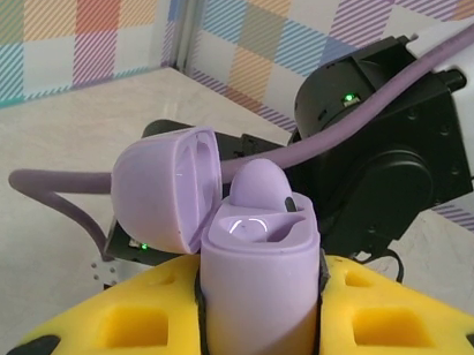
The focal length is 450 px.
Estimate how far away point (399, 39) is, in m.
0.225
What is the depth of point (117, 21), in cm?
78.9
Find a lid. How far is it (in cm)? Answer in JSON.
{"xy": [166, 176], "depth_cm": 7.3}
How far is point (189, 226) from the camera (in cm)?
7.8
